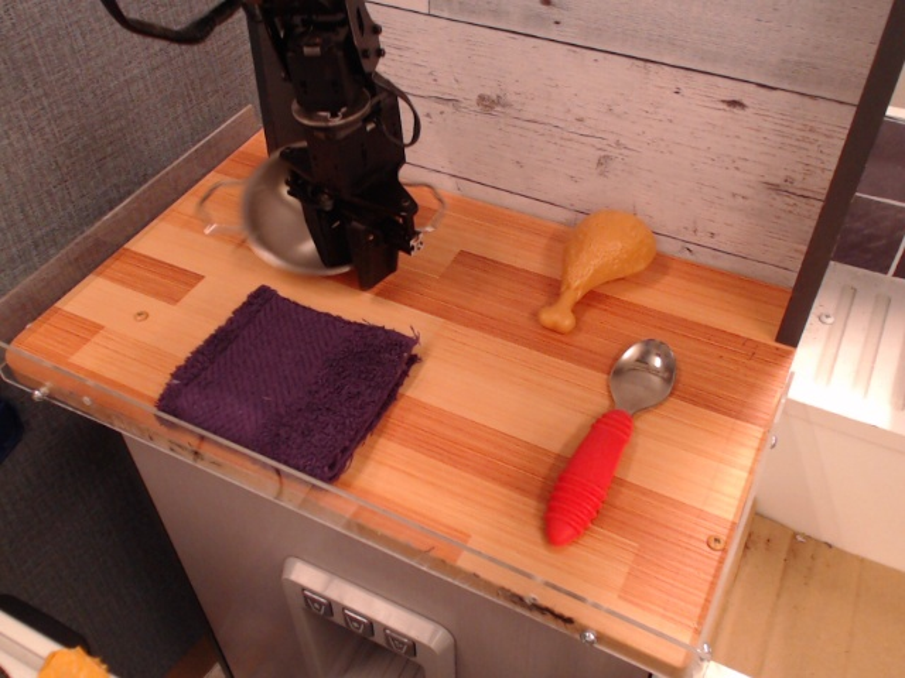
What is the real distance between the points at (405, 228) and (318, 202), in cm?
6.2
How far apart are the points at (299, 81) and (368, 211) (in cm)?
7.8
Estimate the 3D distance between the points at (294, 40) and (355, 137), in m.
0.056
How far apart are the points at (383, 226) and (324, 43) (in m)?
0.101
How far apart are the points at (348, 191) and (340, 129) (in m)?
0.037
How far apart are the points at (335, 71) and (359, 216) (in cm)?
8.2
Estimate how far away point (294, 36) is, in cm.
41.8
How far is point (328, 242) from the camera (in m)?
0.510
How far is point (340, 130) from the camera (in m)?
0.434
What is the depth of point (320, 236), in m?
0.502
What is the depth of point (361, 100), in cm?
43.7
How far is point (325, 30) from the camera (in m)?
0.420
